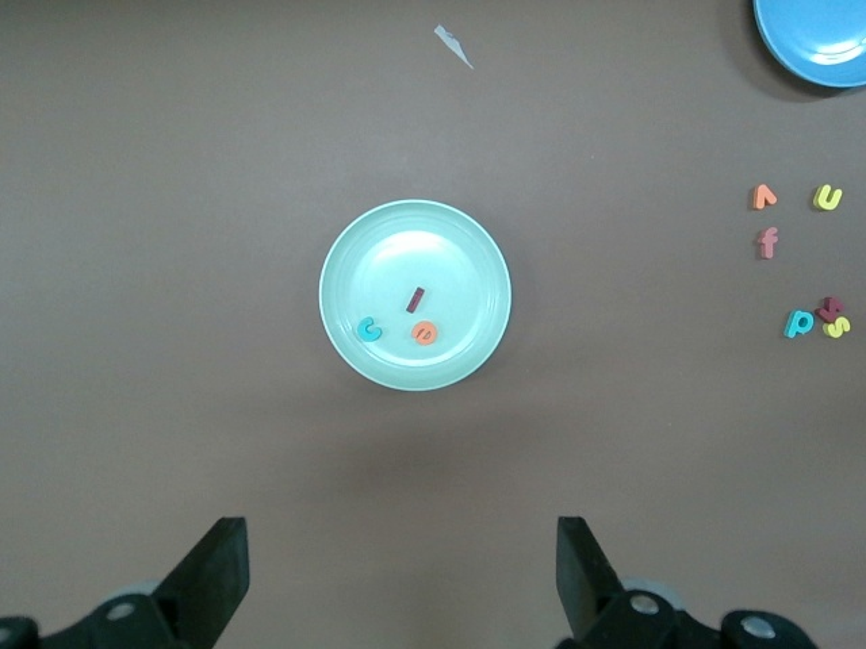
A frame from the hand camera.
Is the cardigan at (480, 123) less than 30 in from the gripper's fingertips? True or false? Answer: I can't answer that: there isn't a cardigan in the photo.
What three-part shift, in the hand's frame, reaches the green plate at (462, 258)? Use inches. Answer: Head 1.4 in to the right, 4.1 in up and 15.8 in forward.
